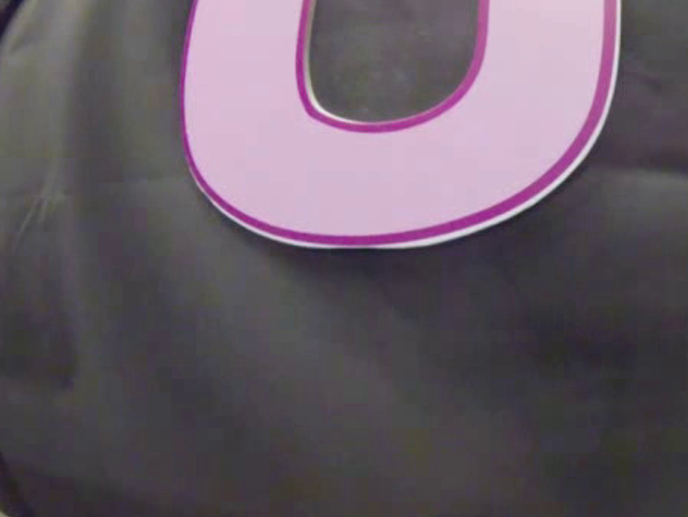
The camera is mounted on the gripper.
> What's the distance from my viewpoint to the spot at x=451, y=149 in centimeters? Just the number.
23.3
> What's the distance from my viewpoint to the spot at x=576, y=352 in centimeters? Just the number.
22.7
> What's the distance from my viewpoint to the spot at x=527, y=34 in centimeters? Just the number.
20.5
